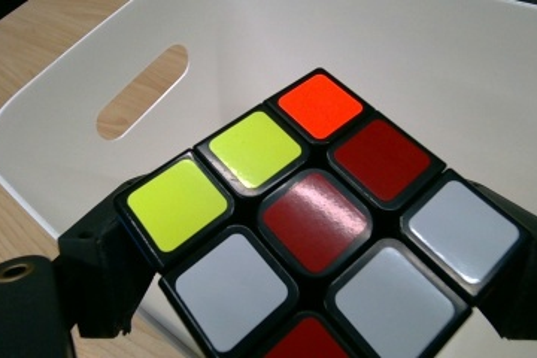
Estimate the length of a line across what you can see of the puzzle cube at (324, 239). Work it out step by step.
Physical size: about 6.5 cm
Edge pixels: (191, 330), (442, 161)
Size in the image = sqrt((442 - 191)^2 + (330 - 161)^2) = 303 px
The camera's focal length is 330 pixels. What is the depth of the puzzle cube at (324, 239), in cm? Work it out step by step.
Distance from the camera = focal length * physical size / size in the image = 330 * 6.5 / 303 = 7.1 cm
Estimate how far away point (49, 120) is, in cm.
16.9
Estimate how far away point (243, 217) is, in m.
0.07
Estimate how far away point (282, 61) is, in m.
0.25
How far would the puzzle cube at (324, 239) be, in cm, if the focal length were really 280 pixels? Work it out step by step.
Distance from the camera = focal length * physical size / size in the image = 280 * 6.5 / 303 = 6.0 cm
